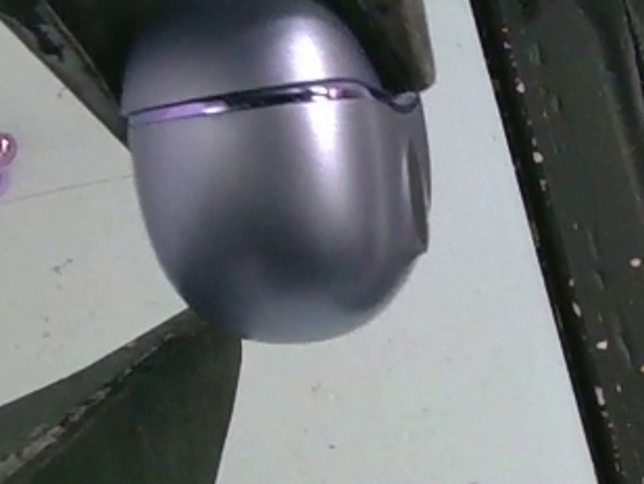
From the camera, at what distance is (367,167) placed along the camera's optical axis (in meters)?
0.096

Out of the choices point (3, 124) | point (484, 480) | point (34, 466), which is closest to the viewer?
point (34, 466)

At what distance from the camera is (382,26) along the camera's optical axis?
0.100 m

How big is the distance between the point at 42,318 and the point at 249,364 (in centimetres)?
7.8

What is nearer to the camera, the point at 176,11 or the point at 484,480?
the point at 176,11

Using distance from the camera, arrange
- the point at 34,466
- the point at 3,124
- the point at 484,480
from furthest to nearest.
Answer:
1. the point at 3,124
2. the point at 484,480
3. the point at 34,466

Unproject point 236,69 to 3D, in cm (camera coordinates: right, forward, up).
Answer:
(-0.8, 9.4, 1.8)

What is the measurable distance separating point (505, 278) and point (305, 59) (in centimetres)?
28.4

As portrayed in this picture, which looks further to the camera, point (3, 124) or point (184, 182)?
point (3, 124)

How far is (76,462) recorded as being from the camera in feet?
0.325

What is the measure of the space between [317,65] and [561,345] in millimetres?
290

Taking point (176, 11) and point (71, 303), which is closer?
point (176, 11)

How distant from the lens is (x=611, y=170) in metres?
0.373

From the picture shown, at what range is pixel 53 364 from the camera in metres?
0.356

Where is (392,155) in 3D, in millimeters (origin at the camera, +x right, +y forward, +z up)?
(8, 100, 10)

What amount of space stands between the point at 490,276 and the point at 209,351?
0.792 feet

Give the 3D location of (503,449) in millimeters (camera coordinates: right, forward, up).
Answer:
(72, 352, -82)

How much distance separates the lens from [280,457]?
35.0 centimetres

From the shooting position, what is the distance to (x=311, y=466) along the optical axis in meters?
0.349

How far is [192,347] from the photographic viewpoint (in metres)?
0.134

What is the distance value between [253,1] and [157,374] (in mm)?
50

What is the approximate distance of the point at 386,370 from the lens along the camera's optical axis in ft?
1.172

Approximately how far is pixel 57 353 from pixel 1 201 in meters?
0.063
